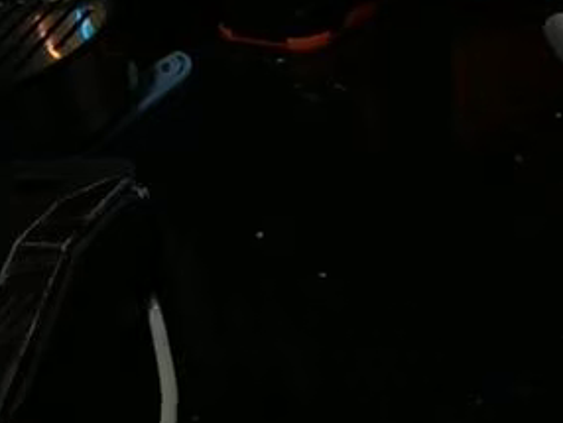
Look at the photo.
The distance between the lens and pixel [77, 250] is 3.3 inches.
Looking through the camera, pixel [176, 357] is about 7.7 inches away.
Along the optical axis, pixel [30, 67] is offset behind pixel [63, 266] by 7.6 inches.
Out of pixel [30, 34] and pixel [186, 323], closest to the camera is pixel [186, 323].
